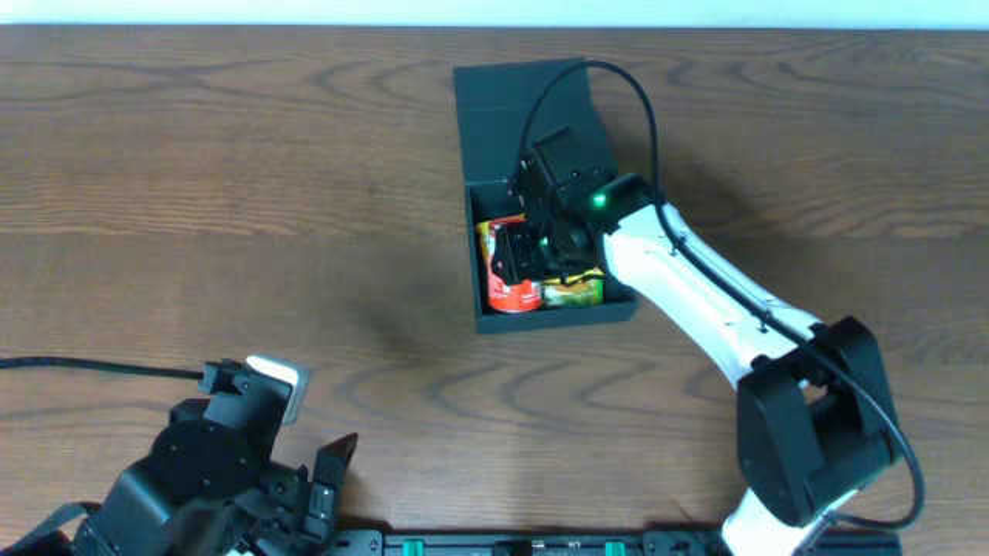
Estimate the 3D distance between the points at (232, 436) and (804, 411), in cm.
34.7
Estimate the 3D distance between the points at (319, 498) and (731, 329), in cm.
31.5
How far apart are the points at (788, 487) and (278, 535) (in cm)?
35.0
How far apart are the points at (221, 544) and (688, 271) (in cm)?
37.0
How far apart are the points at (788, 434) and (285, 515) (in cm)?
34.2
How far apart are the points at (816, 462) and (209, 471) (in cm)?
36.9
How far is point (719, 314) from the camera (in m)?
0.49
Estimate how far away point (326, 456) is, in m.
0.51
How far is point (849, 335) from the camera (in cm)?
45.3
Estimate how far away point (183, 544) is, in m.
0.38
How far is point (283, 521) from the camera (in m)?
0.50
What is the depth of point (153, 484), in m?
0.36
